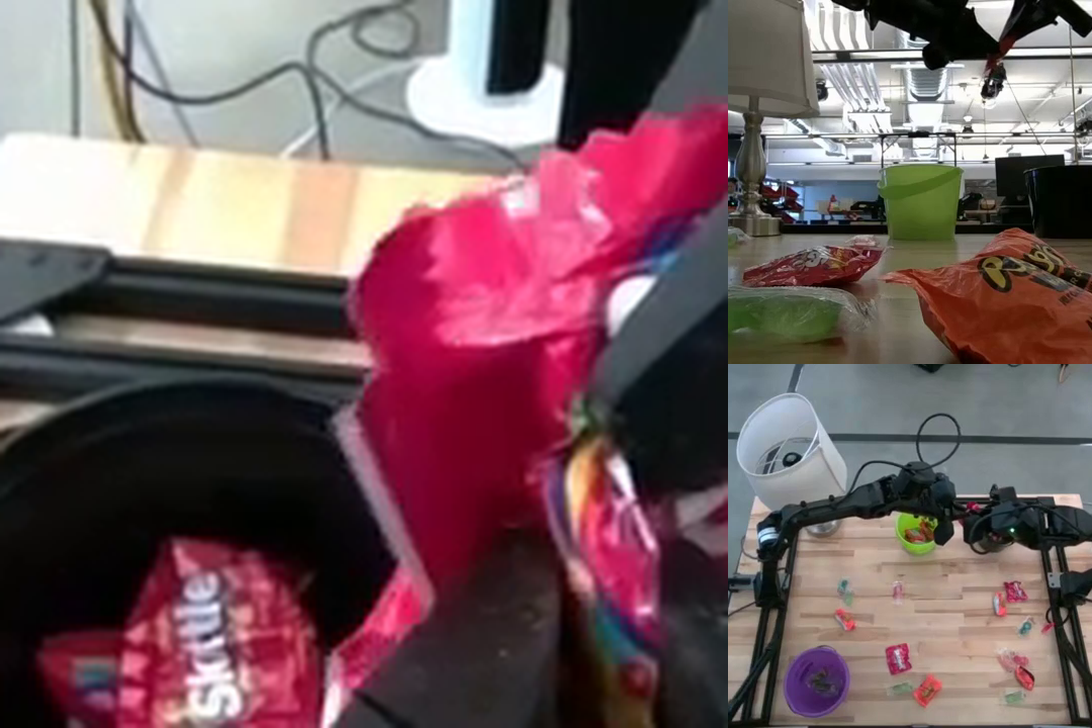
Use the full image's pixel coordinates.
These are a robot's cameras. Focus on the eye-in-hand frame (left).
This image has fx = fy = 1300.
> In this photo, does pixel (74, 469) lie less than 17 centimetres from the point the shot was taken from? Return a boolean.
False
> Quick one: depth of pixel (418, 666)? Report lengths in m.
About 0.079 metres.
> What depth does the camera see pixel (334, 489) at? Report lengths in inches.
About 15.7 inches.
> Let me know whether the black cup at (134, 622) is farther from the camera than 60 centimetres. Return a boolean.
False
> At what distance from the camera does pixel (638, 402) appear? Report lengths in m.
About 0.095 metres.
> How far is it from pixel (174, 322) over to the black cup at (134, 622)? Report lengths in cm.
About 19.5 centimetres.
